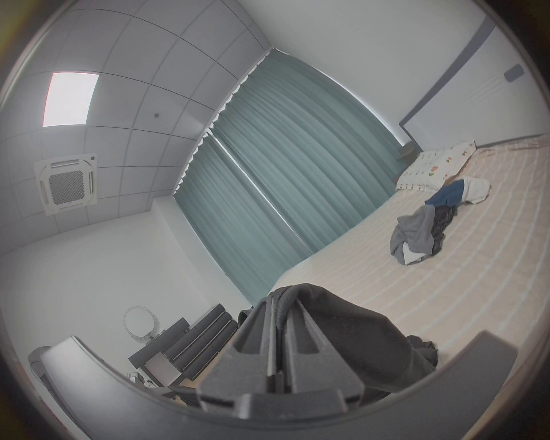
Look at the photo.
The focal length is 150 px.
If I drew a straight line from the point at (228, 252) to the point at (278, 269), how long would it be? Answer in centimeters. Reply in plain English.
Roughly 94 centimetres in a straight line.
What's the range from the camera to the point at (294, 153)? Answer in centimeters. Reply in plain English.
Roughly 172 centimetres from the viewpoint.
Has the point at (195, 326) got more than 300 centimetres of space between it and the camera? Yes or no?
no
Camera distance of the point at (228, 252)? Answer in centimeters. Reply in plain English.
Depth: 251 centimetres.
